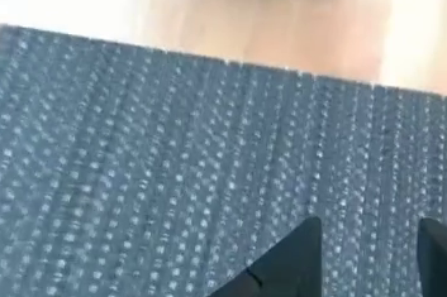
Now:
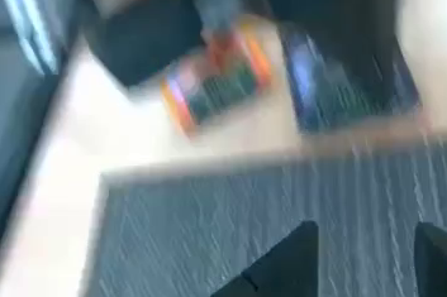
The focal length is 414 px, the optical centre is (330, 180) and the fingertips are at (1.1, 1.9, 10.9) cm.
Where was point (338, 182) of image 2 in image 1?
[276, 100]
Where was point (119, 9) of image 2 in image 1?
out of view
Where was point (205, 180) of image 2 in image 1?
[120, 45]
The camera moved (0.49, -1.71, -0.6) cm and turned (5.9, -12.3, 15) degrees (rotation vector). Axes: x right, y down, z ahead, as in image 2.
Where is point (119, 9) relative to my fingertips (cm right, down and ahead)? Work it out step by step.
In image 1: out of view, so can't triangulate
Depth ~ 11.2 cm
Right of the camera = (x - centre x) * depth / focal length = (119 - 330) * 11.2 / 414 = -5.7 cm
Down from the camera = (y - centre y) * depth / focal length = (9 - 180) * 11.2 / 414 = -4.6 cm
Offset = (right, down, depth) - fingertips = (-5.7, -4.6, 11.2) - (1.1, 1.9, 10.9) = (-6.8, -6.5, 0.3) cm
Would closing now pinch that exact spot? no
